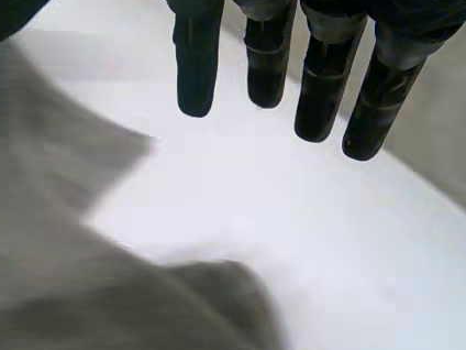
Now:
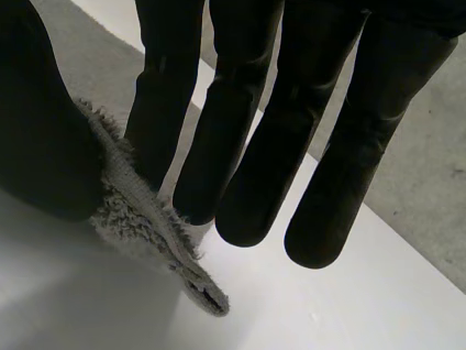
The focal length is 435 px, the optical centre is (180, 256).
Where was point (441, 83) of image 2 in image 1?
out of view
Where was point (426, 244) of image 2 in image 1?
out of view
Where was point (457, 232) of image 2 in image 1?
out of view
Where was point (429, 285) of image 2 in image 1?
out of view
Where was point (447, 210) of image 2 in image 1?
out of view
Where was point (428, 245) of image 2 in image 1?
out of view
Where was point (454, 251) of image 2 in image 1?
out of view
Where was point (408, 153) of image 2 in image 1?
out of view
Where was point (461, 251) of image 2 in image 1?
out of view
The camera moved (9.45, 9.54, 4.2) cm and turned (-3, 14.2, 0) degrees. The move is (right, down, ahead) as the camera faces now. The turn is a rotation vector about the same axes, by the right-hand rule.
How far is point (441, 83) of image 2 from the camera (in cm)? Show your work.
Match in image 1: out of view, so can't triangulate
Depth ~ 53.3 cm
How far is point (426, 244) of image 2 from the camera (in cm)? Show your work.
Match in image 1: out of view, so can't triangulate
Depth ~ 60.0 cm
